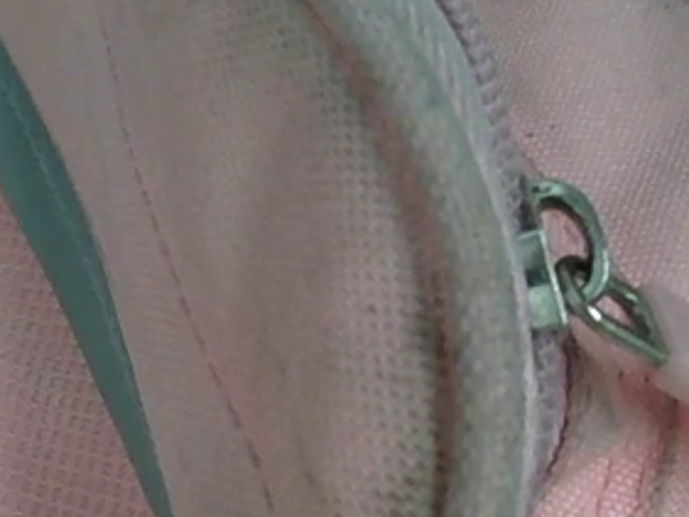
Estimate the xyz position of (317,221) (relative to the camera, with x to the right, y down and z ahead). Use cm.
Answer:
(-0.2, -0.3, 7.2)

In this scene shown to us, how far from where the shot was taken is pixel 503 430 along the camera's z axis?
0.06 metres

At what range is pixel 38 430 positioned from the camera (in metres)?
0.11

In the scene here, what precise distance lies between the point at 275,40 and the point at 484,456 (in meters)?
0.04

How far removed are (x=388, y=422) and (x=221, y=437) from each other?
0.02 meters

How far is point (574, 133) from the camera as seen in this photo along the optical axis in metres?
0.12

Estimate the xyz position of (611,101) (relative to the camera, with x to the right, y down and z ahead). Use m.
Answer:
(0.031, -0.018, 0.117)

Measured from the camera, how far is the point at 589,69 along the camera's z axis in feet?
0.39

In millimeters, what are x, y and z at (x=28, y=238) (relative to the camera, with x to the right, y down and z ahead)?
(-41, -2, 124)

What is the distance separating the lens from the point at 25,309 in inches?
4.69

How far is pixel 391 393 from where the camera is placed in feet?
0.21

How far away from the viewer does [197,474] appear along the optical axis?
2.97 inches

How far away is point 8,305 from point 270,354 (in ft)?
0.20

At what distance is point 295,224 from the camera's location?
73 millimetres

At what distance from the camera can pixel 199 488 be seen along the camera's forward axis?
0.245ft
